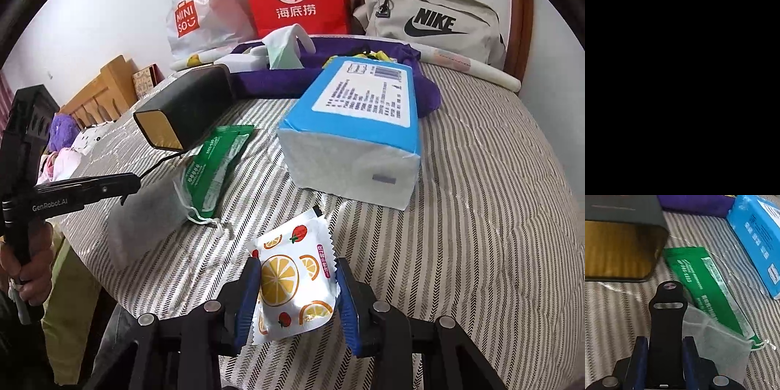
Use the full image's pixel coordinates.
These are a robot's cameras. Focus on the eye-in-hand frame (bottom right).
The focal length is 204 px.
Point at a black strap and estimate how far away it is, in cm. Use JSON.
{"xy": [668, 326], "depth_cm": 12.3}
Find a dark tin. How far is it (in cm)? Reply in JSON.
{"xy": [611, 220], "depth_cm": 12.0}
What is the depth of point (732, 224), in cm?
28.7
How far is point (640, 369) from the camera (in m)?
0.085
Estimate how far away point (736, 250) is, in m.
0.263
